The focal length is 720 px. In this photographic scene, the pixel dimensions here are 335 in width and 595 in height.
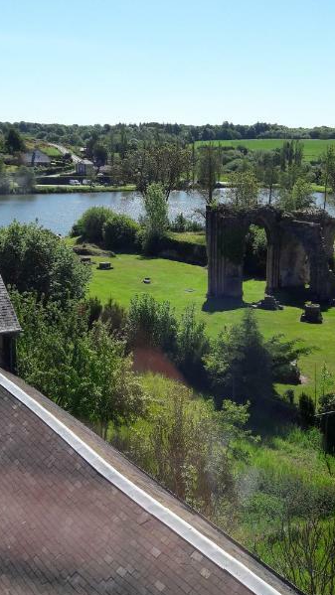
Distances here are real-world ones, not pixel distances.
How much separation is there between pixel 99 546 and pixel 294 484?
33.2 feet

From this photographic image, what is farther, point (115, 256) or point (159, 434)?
point (115, 256)

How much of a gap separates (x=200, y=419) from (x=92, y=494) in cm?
886

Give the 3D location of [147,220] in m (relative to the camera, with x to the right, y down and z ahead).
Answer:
(-1.68, -6.55, 60.96)

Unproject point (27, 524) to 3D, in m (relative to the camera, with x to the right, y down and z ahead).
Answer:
(-2.06, 3.34, 10.81)

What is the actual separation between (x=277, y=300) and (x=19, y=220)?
40.6 metres

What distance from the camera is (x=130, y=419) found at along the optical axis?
69.8 feet

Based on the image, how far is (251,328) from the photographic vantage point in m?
25.8

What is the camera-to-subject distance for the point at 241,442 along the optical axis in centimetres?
2106

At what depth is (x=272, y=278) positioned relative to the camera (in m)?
45.0

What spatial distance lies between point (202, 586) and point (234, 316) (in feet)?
96.9

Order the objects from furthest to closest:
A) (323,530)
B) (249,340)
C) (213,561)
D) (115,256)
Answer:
(115,256) → (249,340) → (323,530) → (213,561)

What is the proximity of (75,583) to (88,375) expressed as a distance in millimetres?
11510

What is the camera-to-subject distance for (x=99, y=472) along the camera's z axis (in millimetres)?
10851

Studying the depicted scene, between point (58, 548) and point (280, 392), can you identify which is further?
point (280, 392)

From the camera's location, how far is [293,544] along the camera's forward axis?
13.9 meters

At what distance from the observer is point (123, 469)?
11.6 metres

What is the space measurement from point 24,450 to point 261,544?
5.77m

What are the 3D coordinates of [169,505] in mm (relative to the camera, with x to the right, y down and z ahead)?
(30, 2926, 10327)

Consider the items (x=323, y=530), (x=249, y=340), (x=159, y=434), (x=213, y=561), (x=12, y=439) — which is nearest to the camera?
(x=213, y=561)

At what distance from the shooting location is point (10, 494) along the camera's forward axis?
11.6 metres

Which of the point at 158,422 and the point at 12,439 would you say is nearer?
the point at 12,439

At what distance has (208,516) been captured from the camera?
1609 cm
